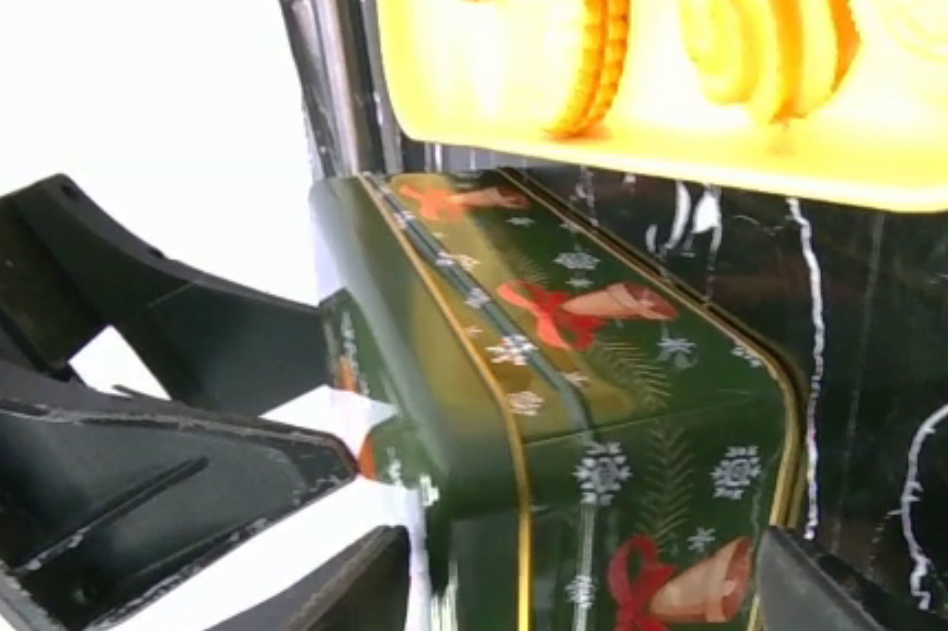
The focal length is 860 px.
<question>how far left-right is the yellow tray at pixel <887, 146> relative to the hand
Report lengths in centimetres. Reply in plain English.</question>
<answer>To line the gripper up with the yellow tray, it needs to move 4.3 cm to the right.</answer>
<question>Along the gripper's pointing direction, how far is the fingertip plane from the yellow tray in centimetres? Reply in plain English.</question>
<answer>The approach-axis offset between the TCP and the yellow tray is 2.7 cm.</answer>
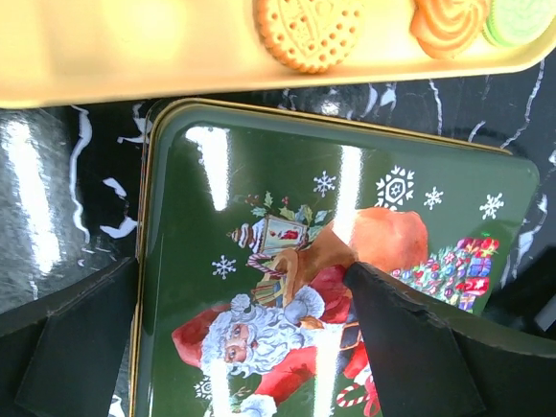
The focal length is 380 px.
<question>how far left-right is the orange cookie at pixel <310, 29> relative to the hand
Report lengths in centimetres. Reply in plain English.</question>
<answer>To line the gripper up with the orange cookie at pixel <310, 29>, it needs to move 2.7 cm to the right.</answer>
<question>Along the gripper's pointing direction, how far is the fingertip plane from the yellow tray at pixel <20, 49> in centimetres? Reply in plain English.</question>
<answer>The approach-axis offset between the TCP and the yellow tray is 5.8 cm.</answer>
